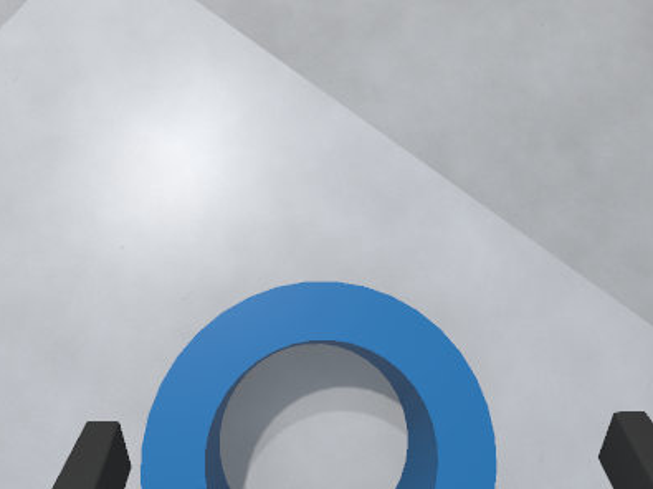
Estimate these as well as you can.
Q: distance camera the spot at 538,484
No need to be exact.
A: Somewhere near 244mm.
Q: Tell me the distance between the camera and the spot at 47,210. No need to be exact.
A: The camera is 250mm from the spot at 47,210.
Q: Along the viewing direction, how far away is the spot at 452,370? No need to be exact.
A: Estimated at 202mm.
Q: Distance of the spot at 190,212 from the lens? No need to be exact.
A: Maybe 254mm.
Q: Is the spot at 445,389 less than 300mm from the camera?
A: yep
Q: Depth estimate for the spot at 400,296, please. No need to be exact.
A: About 254mm.
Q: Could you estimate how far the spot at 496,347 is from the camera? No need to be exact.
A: Depth: 253mm.
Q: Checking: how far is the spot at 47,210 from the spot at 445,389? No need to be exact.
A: Roughly 175mm in a straight line.
